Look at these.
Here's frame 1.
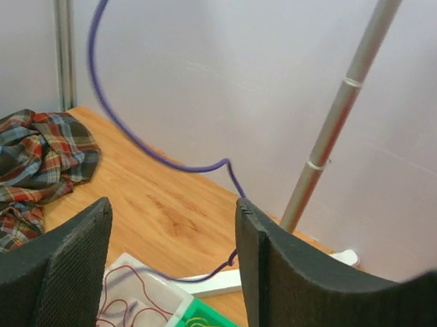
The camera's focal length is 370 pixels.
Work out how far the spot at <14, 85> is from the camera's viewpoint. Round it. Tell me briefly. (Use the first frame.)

Looks like 77 centimeters.

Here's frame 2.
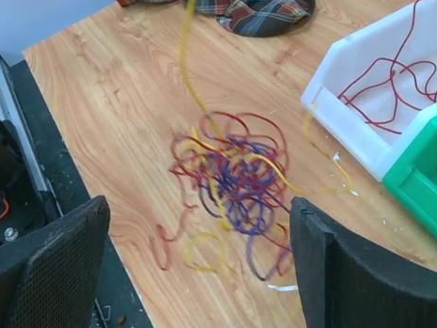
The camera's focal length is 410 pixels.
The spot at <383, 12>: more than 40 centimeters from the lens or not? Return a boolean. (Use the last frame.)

True

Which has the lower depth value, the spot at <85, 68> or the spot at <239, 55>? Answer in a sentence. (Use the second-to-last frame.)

That would be the spot at <239, 55>.

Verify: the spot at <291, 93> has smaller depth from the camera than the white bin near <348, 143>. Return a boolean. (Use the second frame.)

False

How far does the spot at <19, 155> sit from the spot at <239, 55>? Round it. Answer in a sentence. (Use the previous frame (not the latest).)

They're about 43 centimeters apart.

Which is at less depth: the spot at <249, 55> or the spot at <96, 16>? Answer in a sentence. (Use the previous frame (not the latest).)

Pretty sure it's the spot at <249, 55>.

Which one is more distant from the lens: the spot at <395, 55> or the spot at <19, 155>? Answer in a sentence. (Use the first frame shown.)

I think the spot at <19, 155>.

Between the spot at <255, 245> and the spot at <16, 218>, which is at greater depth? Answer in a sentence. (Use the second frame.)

It would be the spot at <16, 218>.

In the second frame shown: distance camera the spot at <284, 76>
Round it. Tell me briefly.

About 48 centimeters from the camera.

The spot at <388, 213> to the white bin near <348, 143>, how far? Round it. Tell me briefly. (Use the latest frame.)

7 centimeters or so.

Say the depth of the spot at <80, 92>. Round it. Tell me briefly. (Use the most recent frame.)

Roughly 55 centimeters.

